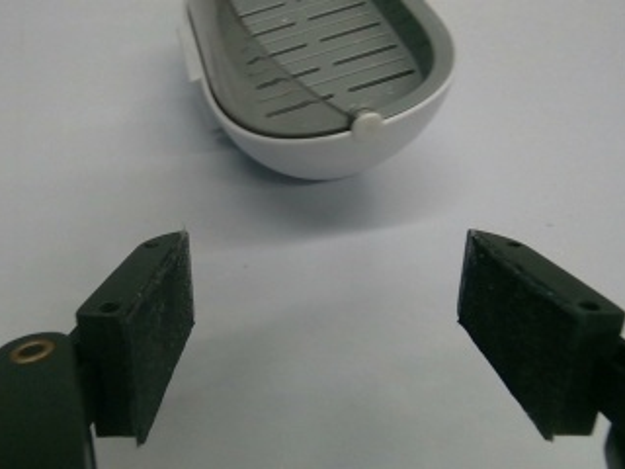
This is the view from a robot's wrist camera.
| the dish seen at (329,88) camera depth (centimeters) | 15.9 |
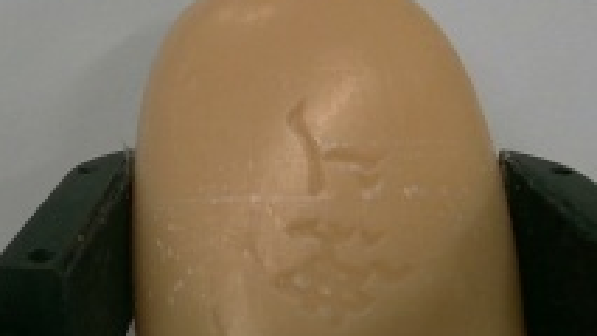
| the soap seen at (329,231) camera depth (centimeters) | 8.1 |
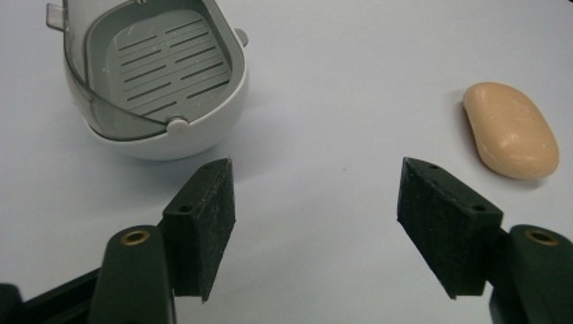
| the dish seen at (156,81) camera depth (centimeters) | 17.0 |
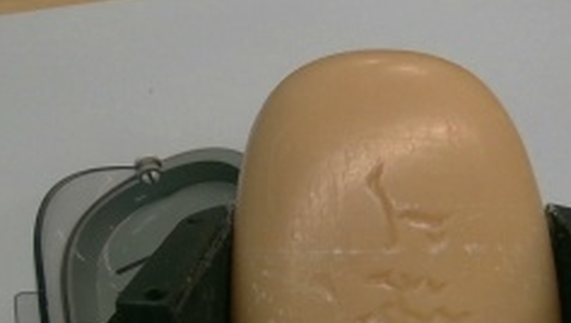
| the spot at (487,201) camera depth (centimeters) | 8.3 |
